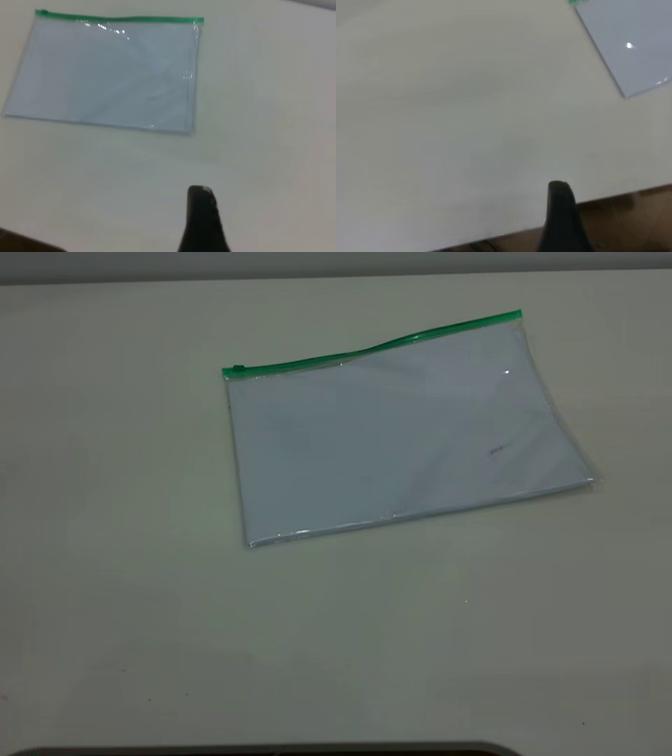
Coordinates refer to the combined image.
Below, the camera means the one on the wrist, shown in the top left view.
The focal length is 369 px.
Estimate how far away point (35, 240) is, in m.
0.519
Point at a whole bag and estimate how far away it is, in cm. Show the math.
Position in the image: (107, 71)
Edges: (21, 58), (196, 76)
Span in the image = √((196 - 21)² + (76 - 58)²) = 176 px
True span ≈ 31.7 cm
Distance from the camera = focal length × true span / span in the image = 369 × 31.7 / 176 = 66.5 cm
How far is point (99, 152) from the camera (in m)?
0.582
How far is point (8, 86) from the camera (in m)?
0.647
